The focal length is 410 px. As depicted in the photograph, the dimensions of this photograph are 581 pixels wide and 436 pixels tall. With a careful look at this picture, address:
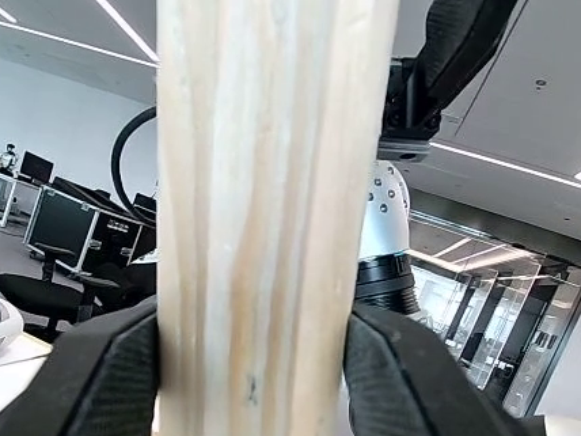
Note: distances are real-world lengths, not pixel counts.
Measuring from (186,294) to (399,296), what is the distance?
0.722ft

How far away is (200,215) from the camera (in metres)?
0.081

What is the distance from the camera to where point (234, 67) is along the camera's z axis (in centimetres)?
8.1

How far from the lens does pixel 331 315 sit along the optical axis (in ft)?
0.282

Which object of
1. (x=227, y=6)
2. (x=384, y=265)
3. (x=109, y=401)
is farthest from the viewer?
(x=384, y=265)

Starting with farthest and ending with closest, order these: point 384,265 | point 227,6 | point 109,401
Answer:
point 384,265 → point 227,6 → point 109,401

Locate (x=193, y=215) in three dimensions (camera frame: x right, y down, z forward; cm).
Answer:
(-1.9, -0.1, 8.1)

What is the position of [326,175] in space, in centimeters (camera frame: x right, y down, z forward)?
(0.7, -0.8, 8.2)

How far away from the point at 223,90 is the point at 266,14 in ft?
0.048

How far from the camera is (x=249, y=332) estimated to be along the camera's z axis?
8.3 cm

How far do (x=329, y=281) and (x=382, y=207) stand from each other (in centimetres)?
18.1

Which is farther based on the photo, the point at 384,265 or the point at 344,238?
the point at 384,265

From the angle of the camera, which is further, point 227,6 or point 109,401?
point 227,6

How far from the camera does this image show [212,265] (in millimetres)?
81

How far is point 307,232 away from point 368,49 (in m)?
0.035

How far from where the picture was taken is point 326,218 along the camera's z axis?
83 mm

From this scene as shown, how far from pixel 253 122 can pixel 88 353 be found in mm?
51

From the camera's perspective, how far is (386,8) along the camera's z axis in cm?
8.4

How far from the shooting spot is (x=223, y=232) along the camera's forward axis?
0.266 feet

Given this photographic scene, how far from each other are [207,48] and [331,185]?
3.4 centimetres

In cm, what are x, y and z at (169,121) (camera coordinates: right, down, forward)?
(-2.4, -1.9, 8.3)

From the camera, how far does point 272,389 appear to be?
0.085 meters

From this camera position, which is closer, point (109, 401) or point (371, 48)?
point (109, 401)
